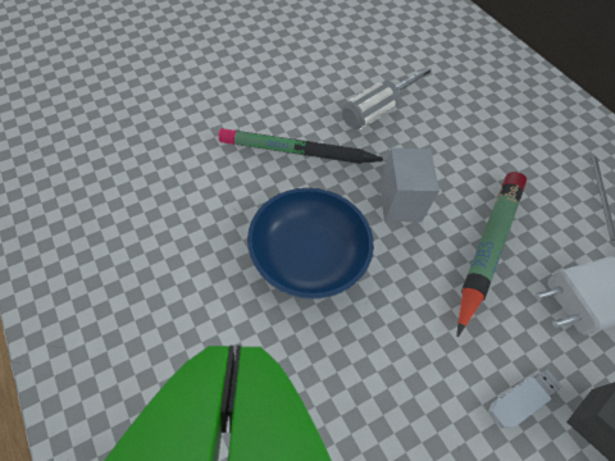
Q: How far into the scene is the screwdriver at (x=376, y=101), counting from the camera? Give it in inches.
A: About 14.2 in.
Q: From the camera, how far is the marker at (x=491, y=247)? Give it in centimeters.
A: About 30.8 cm.
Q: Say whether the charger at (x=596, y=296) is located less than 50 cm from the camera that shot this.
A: Yes.
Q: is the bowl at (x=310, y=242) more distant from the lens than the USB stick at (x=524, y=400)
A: Yes.
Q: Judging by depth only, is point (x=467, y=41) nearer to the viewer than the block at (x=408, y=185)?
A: No.
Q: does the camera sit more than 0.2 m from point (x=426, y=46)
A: Yes.
